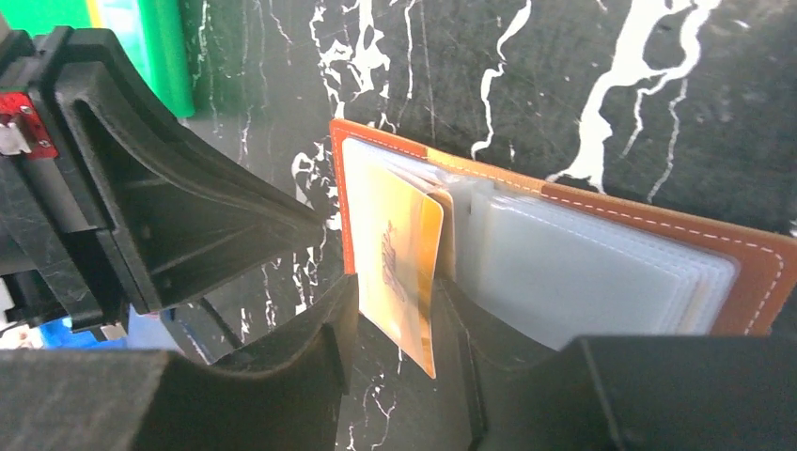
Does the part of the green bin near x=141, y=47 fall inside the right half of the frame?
no
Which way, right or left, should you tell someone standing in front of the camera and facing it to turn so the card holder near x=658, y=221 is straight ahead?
left
